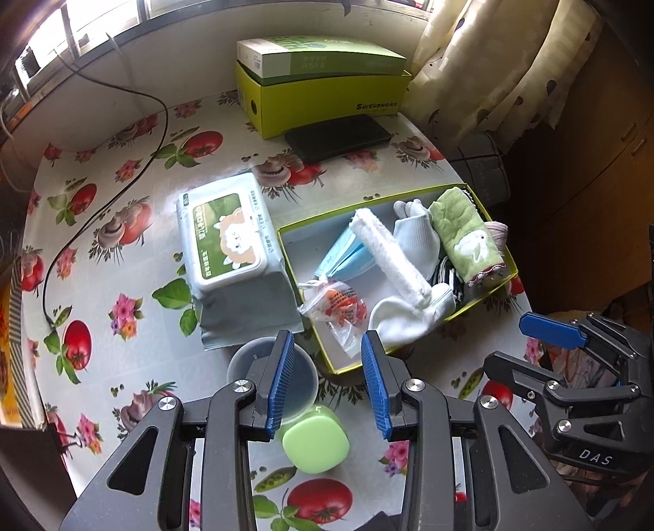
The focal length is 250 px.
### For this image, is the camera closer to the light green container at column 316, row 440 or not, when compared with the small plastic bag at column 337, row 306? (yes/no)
yes

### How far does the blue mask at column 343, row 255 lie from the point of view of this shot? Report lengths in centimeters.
roughly 24.7 centimeters

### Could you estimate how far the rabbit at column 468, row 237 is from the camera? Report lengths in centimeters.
roughly 24.0 centimeters

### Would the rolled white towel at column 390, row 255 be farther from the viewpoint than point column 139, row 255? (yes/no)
no

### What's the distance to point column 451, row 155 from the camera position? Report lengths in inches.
roughly 22.7 inches

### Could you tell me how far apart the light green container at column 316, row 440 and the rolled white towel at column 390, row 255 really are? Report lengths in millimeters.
roughly 163 millimeters

